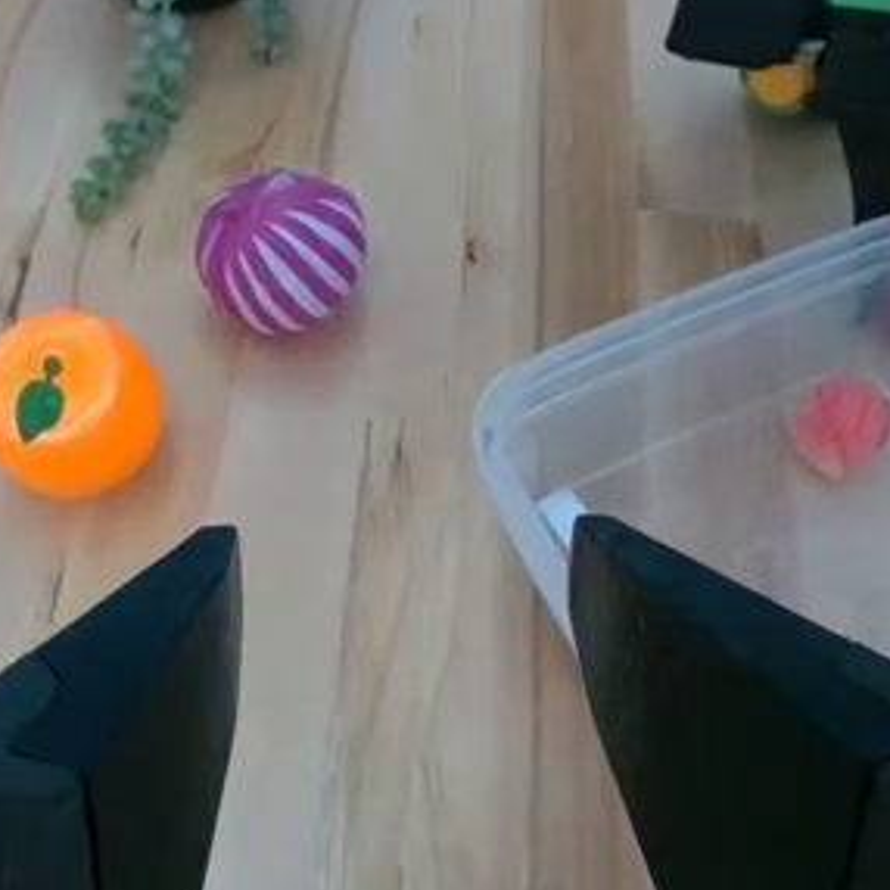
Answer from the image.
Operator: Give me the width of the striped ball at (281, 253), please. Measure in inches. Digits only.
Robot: 2.1
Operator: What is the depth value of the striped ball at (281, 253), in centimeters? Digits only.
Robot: 30.4
